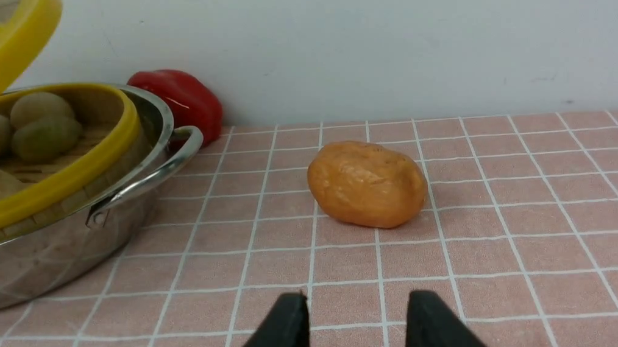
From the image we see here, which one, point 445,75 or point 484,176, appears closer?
point 484,176

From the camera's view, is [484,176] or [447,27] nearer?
[484,176]

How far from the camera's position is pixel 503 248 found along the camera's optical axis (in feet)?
1.23

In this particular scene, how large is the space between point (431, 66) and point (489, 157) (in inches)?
4.54

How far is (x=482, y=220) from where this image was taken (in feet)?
1.33

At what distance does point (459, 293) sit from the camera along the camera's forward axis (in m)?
0.34

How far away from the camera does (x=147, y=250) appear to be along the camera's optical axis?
0.42 m

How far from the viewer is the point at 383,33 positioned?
1.734 feet

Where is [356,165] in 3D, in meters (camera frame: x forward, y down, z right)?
(0.388, -0.005, 0.033)

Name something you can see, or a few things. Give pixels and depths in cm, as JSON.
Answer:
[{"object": "red pepper", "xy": [182, 100], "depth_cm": 52.8}, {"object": "steamer", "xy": [66, 173], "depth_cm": 36.6}]

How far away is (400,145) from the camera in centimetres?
52.2

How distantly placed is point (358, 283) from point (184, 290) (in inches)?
4.70

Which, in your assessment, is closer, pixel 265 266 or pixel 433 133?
pixel 265 266

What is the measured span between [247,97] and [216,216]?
0.564 feet

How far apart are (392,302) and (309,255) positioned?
0.251 ft

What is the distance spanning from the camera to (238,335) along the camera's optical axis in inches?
13.32

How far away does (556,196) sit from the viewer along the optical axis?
0.42 m

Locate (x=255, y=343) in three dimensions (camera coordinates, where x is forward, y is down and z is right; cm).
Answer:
(9.3, 2.9, -0.9)
